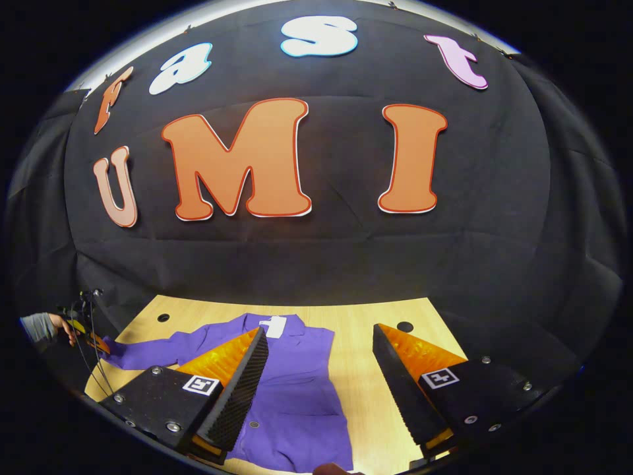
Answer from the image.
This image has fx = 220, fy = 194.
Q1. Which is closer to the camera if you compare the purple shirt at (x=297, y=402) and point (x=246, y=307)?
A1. the purple shirt at (x=297, y=402)

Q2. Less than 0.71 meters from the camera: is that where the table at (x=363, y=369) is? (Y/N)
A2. Y

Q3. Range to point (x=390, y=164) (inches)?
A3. 16.4 inches

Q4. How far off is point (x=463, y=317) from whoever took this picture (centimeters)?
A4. 64.4 centimeters

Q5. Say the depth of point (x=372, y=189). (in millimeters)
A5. 451 millimeters

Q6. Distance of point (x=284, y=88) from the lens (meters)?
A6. 0.331 meters

